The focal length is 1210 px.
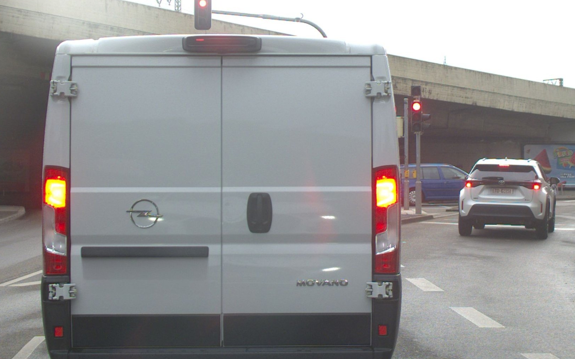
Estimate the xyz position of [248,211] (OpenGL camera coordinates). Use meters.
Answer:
(-0.21, -0.18, -6.67)

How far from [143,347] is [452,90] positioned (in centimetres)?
5208

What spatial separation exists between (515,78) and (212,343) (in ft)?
189

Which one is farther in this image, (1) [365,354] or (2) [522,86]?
(2) [522,86]

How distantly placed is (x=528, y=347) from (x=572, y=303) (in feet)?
11.0

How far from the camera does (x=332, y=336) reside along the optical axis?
21.9 feet

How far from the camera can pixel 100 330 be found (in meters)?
6.59

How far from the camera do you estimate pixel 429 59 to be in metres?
56.2

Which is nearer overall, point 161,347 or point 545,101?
point 161,347

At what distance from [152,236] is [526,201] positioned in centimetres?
1749

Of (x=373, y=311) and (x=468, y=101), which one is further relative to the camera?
(x=468, y=101)

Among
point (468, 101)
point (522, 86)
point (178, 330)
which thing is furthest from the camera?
point (522, 86)

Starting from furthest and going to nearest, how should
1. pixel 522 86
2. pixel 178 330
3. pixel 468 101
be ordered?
pixel 522 86 > pixel 468 101 > pixel 178 330

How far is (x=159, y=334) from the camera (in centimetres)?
661

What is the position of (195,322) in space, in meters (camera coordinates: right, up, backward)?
(-0.51, -0.78, -6.70)

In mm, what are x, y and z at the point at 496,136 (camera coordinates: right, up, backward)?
(12496, 2532, -72067)

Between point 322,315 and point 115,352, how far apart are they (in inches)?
45.5

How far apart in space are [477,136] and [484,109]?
8.51 meters

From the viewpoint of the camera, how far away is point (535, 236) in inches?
934

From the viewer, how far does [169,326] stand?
21.8 feet

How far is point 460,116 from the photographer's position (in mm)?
63235

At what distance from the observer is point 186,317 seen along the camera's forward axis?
6.70 metres

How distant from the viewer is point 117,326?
6638 mm
